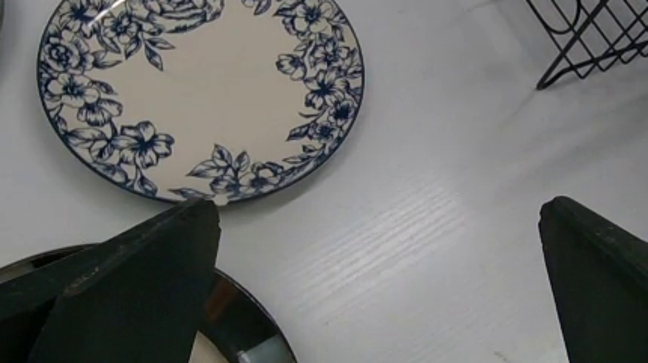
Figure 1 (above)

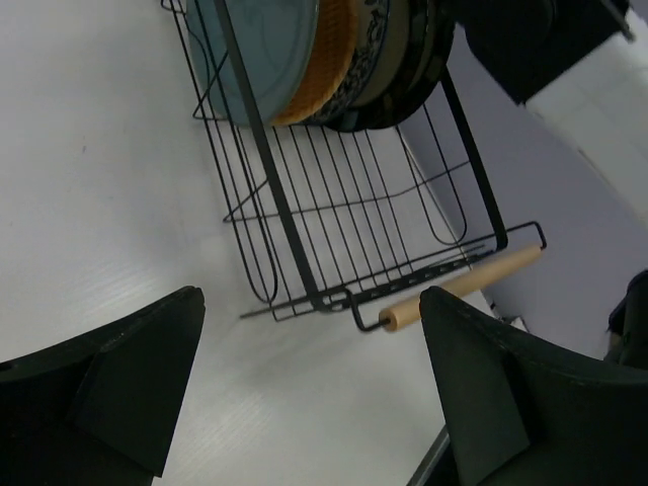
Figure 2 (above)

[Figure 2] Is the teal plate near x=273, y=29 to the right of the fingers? no
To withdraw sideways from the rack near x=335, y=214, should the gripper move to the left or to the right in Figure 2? left
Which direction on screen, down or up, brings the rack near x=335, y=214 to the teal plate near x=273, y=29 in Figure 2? up
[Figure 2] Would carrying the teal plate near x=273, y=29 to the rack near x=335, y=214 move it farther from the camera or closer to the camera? farther
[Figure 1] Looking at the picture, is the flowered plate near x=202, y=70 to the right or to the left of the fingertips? left
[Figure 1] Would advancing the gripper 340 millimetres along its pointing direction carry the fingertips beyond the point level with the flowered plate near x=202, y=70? yes
